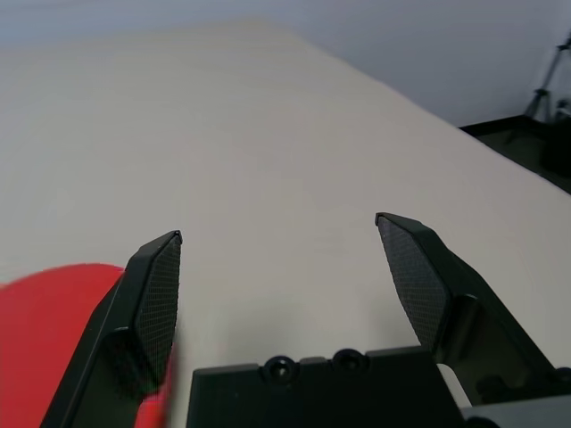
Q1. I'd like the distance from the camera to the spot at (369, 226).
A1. 26.6 cm

